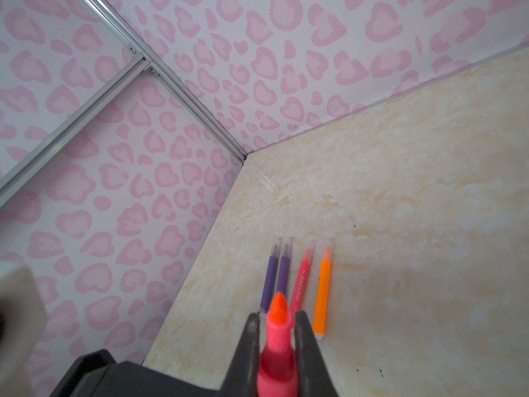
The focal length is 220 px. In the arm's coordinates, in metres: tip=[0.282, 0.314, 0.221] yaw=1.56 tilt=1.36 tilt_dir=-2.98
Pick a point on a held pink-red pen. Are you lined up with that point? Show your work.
Held pink-red pen: at (276, 360)
Going straight down, the gripper lands at: (272, 326)
Offset right in the picture: about 0.014 m
Offset up in the picture: about -0.017 m
Picture right, in the arm's axes = (cos(yaw), sin(yaw)) = (cos(1.56), sin(1.56)) = (0.011, 1.000)
Picture up, in the arm's axes = (-sin(yaw), cos(yaw)) = (-1.000, 0.011)
Move = offset right * picture right + offset up * picture up = 0.014 * (0.011, 1.000) + (-0.017) * (-1.000, 0.011) = (0.017, 0.014) m
New position = tip + move = (0.282, 0.314) + (0.017, 0.014) = (0.299, 0.328) m
Length of the move = sqrt(0.017^2 + 0.014^2) = 0.022 m
Lined up (within 0.02 m)? 0.022 >= 0.02, so no
